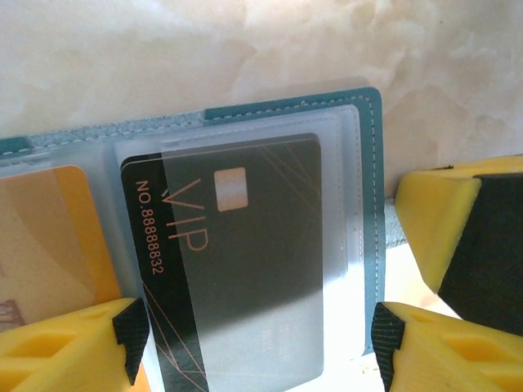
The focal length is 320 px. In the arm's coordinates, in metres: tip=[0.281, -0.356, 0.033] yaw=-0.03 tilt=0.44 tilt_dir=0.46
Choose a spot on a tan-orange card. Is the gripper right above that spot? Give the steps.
Tan-orange card: at (57, 236)
Spot straight below the gripper: (245, 296)
Offset right in the picture ≈ -0.051 m
Offset up in the picture ≈ 0.026 m
Picture right, in the arm's axes = (cos(yaw), sin(yaw)) = (cos(-0.03), sin(-0.03)) = (1.000, -0.030)
Picture up, in the arm's axes = (-sin(yaw), cos(yaw)) = (0.030, 1.000)
Move = offset right · picture right + offset up · picture up = -0.051 · (1.000, -0.030) + 0.026 · (0.030, 1.000) = (-0.050, 0.028) m
Target = tip + move = (0.281, -0.356) + (-0.050, 0.028) = (0.231, -0.328) m
Distance to move = √((-0.050)² + 0.028²) = 0.057 m
Lined up (within 0.02 m)? 0.057 ≥ 0.02, so no
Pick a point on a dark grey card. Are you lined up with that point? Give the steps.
Dark grey card: at (245, 310)
Spot straight below the gripper: (245, 296)
Offset right in the picture ≈ 0.000 m
Offset up in the picture ≈ -0.005 m
Picture right, in the arm's axes = (cos(yaw), sin(yaw)) = (cos(-0.03), sin(-0.03)) = (1.000, -0.030)
Picture up, in the arm's axes = (-sin(yaw), cos(yaw)) = (0.030, 1.000)
Move = offset right · picture right + offset up · picture up = 0.000 · (1.000, -0.030) + (-0.005) · (0.030, 1.000) = (0.000, -0.005) m
Target = tip + move = (0.281, -0.356) + (0.000, -0.005) = (0.281, -0.361) m
Distance to move = √(0.000² + (-0.005)²) = 0.005 m
Lined up (within 0.02 m)? 0.005 < 0.02, so yes
